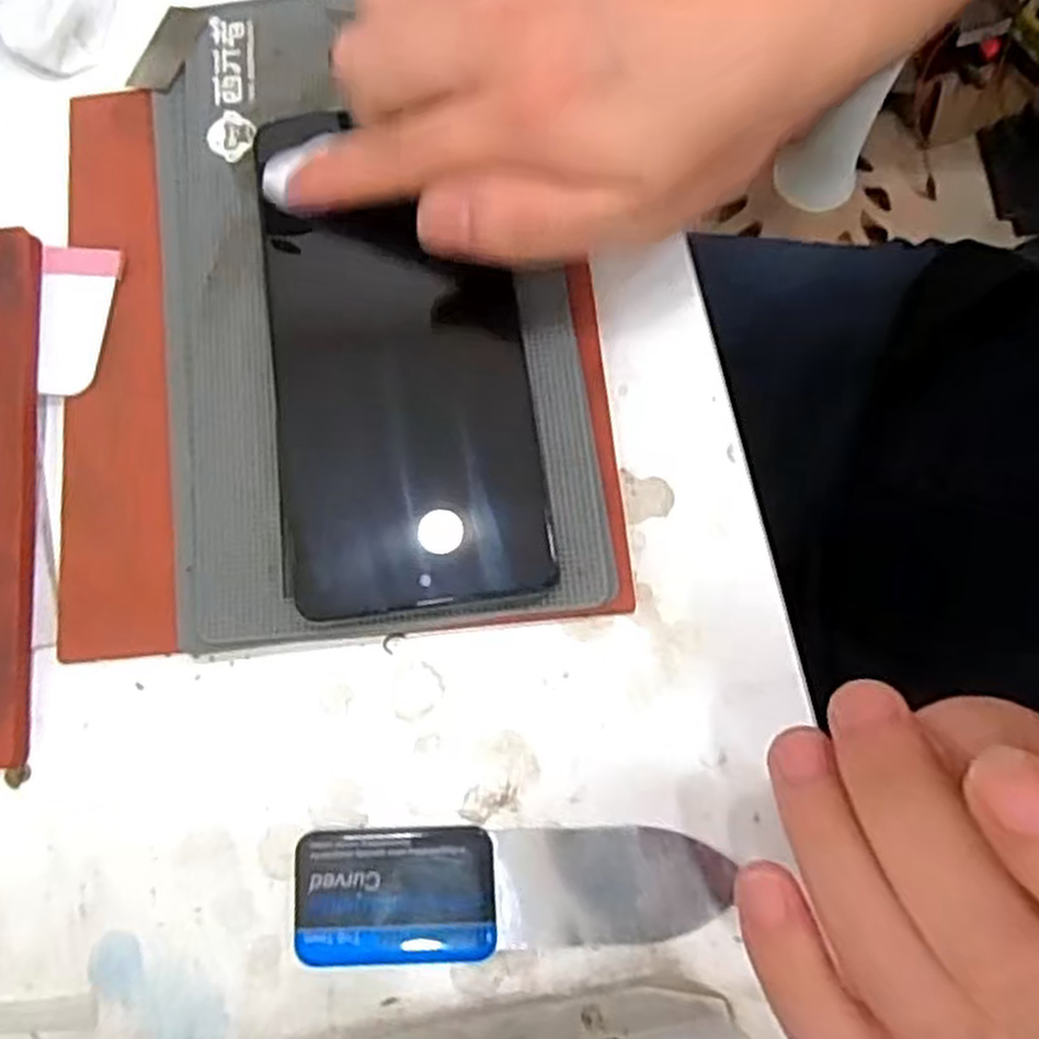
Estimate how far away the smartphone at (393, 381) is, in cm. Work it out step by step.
Edges: (383, 205), (419, 612)
Actual size across the line of sight: about 12.7 cm
Size in pixels = sqrt((419 - 383)^2 + (612 - 205)^2) = 409 px
Focal length: about 880 px
Distance = focal length * actual size / size in pixels = 880 * 12.7 / 409 = 27.3 cm
